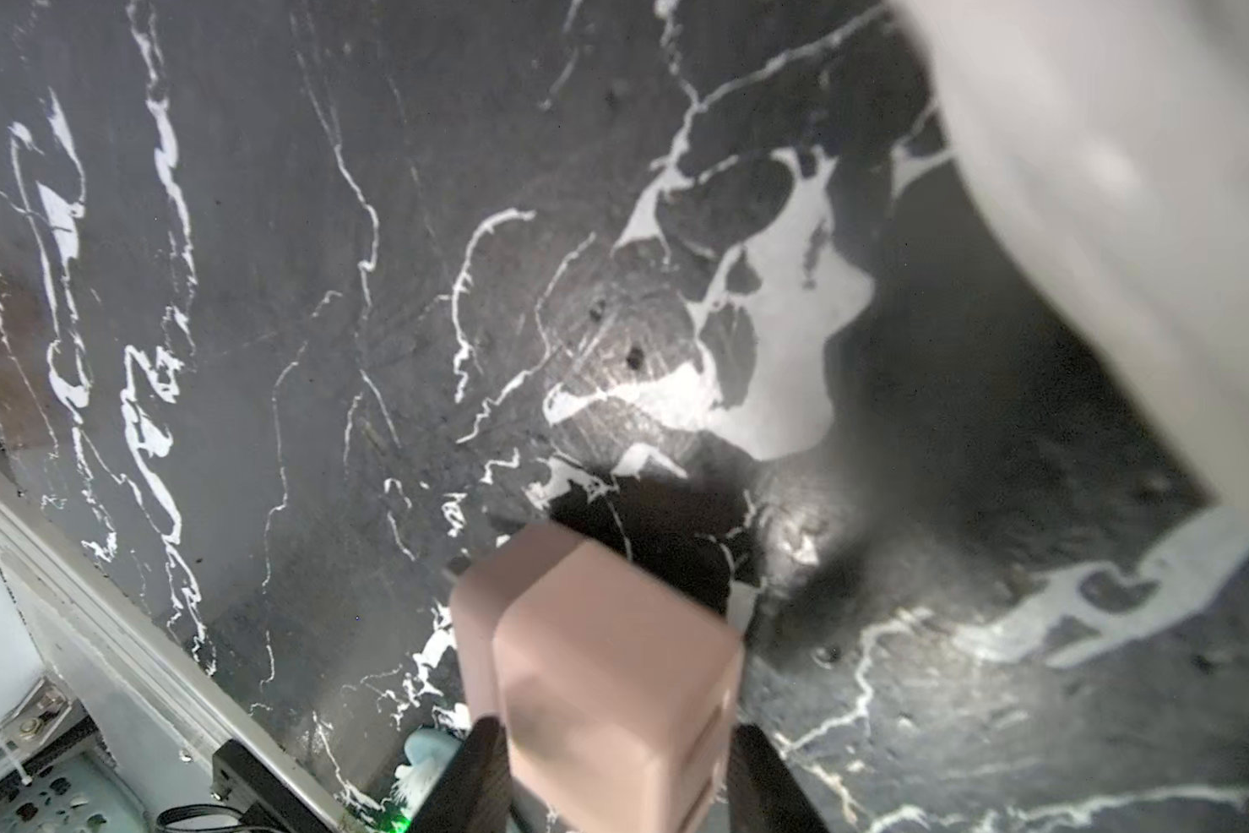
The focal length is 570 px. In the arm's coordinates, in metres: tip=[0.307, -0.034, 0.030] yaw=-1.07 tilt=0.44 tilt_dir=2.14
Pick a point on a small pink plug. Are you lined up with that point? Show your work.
Small pink plug: pixel (600, 693)
Spot straight below the gripper: (673, 649)
Error right in the image ≈ -0.001 m
Error up in the image ≈ 0.021 m (measured in the arm's xy plane; from this camera angle, the point appears below the landing spot)
Image right, in the arm's axes = (cos(yaw), sin(yaw)) = (cos(-1.07), sin(-1.07)) = (0.480, -0.877)
Image up, in the arm's axes = (-sin(yaw), cos(yaw)) = (0.877, 0.480)
Move = error right × image right + error up × image up = -0.001 × (0.480, -0.877) + 0.021 × (0.877, 0.480) = (0.018, 0.011) m
Goal = tip + move = (0.307, -0.034) + (0.018, 0.011) = (0.325, -0.023) m
Distance to move = √(0.018² + 0.011²) = 0.021 m
Lined up (within 0.02 m)? 0.021 ≥ 0.02, so no
